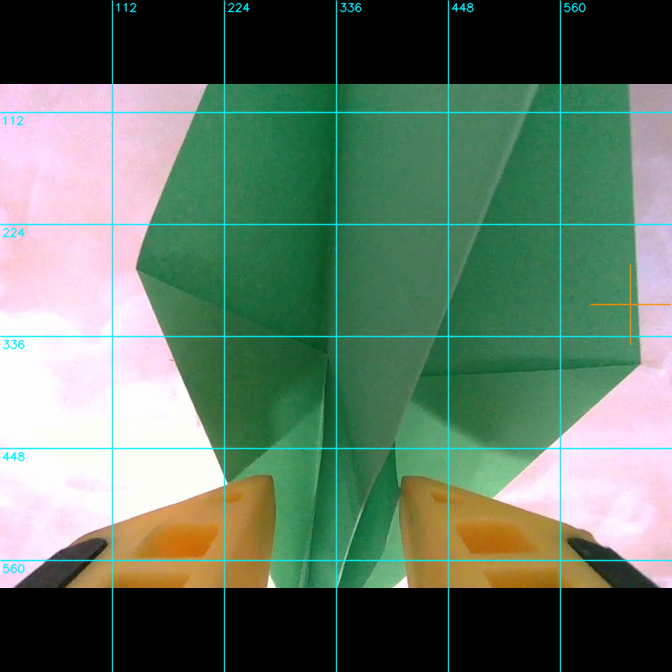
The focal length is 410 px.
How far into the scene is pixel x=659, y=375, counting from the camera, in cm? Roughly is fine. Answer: about 12 cm
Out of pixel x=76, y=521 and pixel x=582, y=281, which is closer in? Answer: pixel x=582, y=281
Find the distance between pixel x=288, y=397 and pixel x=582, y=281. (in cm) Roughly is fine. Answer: about 7 cm
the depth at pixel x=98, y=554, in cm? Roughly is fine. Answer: about 6 cm
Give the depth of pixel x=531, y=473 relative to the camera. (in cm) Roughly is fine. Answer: about 12 cm
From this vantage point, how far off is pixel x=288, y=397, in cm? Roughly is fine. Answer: about 9 cm
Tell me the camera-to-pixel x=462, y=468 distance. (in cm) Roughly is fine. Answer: about 10 cm
